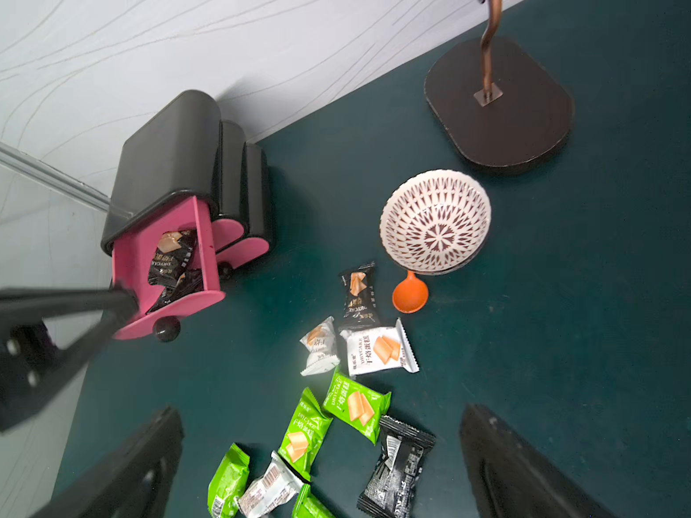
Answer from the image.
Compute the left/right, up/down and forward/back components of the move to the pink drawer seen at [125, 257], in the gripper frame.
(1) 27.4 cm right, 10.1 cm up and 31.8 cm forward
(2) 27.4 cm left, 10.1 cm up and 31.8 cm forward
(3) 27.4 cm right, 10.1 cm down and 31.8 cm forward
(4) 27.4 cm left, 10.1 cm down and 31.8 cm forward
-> 4
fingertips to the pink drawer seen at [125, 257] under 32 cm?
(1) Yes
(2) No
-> 2
